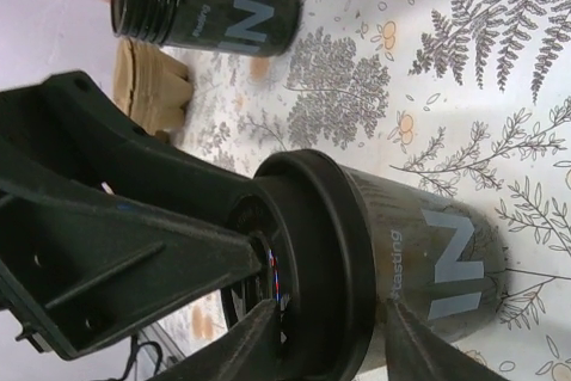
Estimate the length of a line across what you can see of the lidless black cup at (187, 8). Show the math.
Physical size ≈ 13.3 cm
Opposite edges: (111, 8), (300, 8)
Apparent size = 300 − 111 = 189 px
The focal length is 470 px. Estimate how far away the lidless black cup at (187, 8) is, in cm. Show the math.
Distance = focal length × physical size ÷ apparent size = 470 × 13.3 ÷ 189 = 33.1 cm
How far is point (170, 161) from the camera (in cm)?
20.1
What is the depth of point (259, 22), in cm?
33.8
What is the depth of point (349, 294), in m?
0.144
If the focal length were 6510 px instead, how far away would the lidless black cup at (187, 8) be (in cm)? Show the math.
Distance = focal length × physical size ÷ apparent size = 6510 × 13.3 ÷ 189 = 458.1 cm
